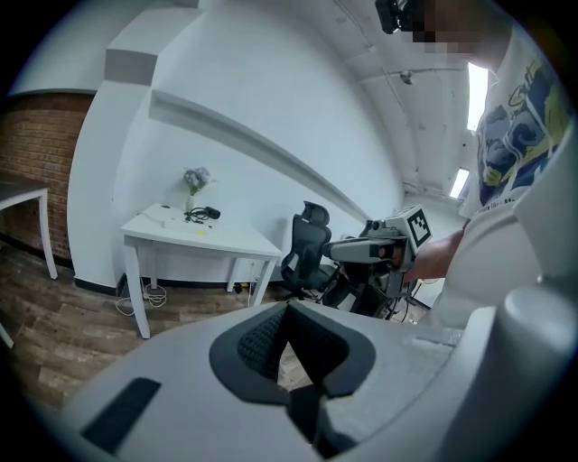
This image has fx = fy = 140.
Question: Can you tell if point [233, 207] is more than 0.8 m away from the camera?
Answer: yes

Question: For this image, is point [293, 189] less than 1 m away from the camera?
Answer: no

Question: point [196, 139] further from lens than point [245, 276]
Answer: no

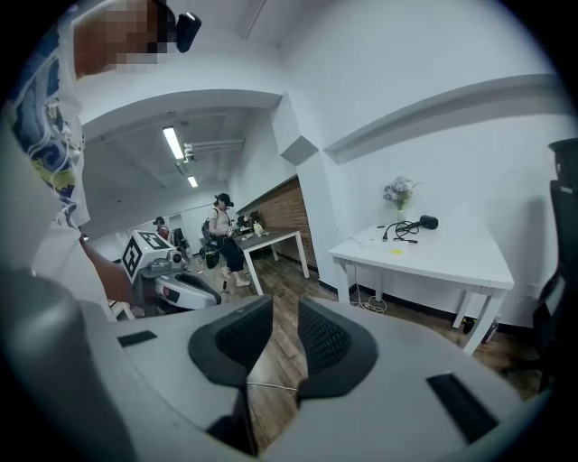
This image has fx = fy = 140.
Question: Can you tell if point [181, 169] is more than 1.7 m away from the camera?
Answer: yes

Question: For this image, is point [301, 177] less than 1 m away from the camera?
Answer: no

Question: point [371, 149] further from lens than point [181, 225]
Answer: no

